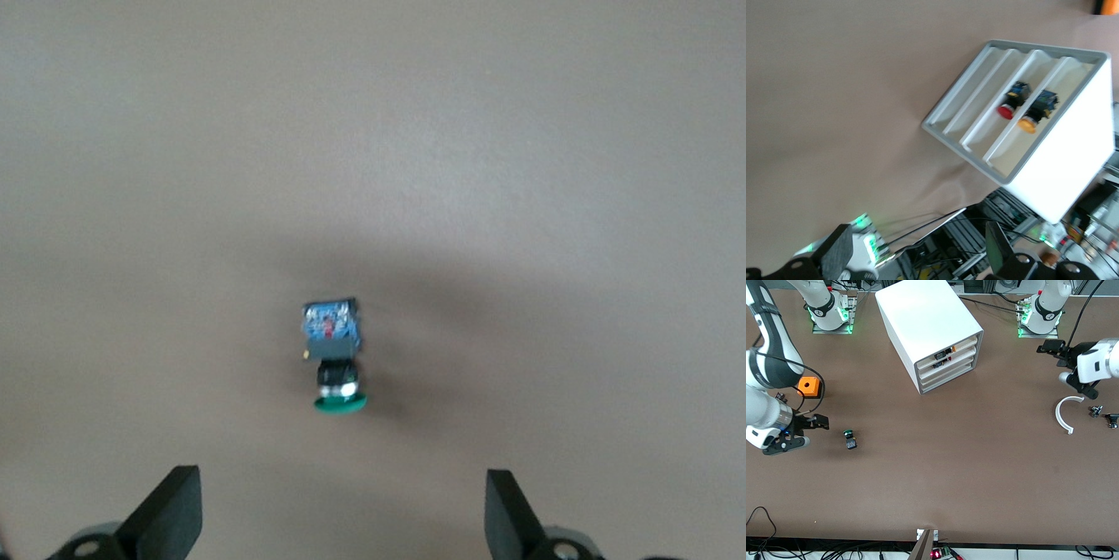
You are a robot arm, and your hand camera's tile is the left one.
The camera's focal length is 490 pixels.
### Which way should you move, and how far in each direction, so you point directly at the button seen at (333, 346), in centimeters?
2.0 cm left and 1.0 cm up, then it's aligned.

### How far forward of the tool tip is the button seen at (333, 346), along the tool axis, in centimeters?
Still 17.6 cm.

